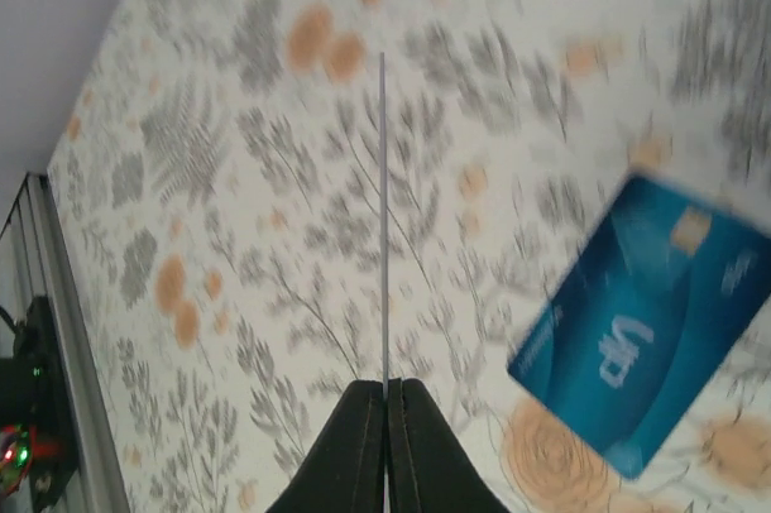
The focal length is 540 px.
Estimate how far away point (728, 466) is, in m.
0.149
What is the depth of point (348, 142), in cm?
28.3
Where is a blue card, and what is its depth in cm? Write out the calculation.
Position in the image: (676, 273)
Edges: (565, 422), (719, 208)
Span in the image = √((719 - 565)² + (422 - 208)²) = 264 px
Real span ≈ 8.4 cm
Distance = focal length · real span / span in the image = 540 · 8.4 / 264 = 17.2 cm
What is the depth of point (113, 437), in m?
0.396
